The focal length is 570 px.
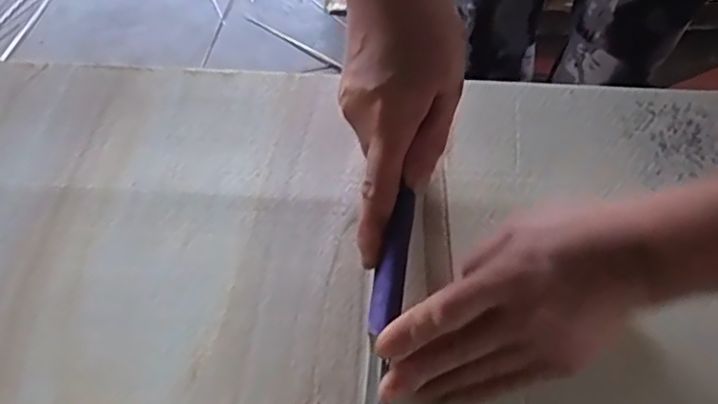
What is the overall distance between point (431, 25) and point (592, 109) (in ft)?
0.502

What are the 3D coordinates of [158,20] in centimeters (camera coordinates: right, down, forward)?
(-44.9, -41.1, 135.8)

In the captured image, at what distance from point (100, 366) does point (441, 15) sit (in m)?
0.271

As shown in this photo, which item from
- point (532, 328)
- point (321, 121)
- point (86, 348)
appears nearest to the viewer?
point (532, 328)

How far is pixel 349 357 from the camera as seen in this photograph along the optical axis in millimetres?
332

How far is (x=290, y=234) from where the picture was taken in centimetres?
36.4

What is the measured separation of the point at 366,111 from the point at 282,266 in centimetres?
10.9

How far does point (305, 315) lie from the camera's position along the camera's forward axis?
0.343m

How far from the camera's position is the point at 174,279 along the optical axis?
13.98 inches

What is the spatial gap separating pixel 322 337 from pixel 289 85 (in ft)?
0.575

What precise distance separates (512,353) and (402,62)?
16.5cm

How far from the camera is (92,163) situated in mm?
388

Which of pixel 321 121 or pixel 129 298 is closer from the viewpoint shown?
pixel 129 298

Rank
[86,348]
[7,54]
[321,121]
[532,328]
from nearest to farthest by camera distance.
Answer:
[532,328] → [86,348] → [321,121] → [7,54]

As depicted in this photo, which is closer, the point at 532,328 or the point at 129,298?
the point at 532,328

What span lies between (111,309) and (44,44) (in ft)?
4.118

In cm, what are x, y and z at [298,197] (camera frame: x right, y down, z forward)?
(-3.8, -0.3, 37.3)

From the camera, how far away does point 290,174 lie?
38.0 cm

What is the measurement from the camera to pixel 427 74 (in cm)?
30.7

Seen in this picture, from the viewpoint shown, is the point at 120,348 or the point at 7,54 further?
the point at 7,54

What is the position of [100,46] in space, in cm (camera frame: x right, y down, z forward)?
(-56.2, -34.2, 132.9)

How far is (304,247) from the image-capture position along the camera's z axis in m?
0.360

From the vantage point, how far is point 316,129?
1.283 ft
